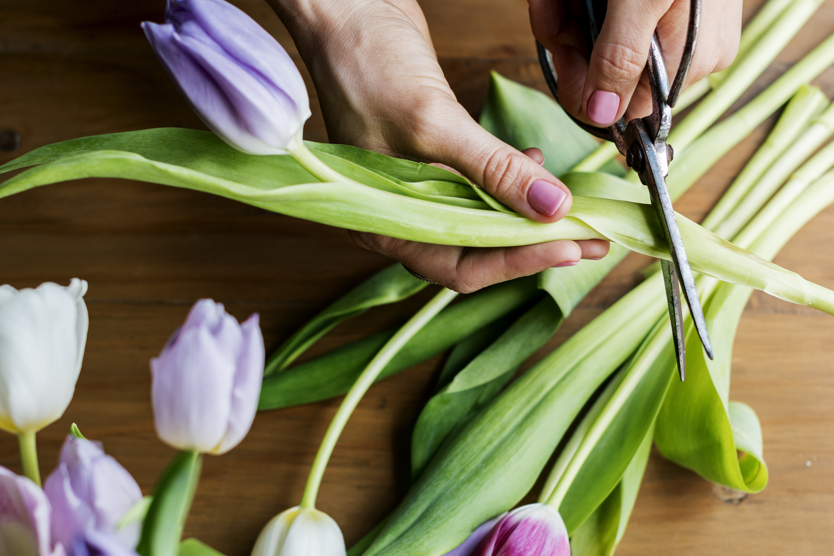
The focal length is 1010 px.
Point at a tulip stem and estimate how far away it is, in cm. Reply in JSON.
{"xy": [364, 386], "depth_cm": 41.6}
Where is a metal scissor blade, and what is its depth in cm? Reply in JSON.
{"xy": [674, 244], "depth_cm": 36.9}
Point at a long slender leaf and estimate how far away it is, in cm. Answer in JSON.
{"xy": [414, 352], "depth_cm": 44.2}
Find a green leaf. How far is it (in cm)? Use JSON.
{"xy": [506, 443], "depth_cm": 40.1}
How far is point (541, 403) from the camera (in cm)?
41.3
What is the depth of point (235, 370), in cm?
23.3
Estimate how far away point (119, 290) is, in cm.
47.9
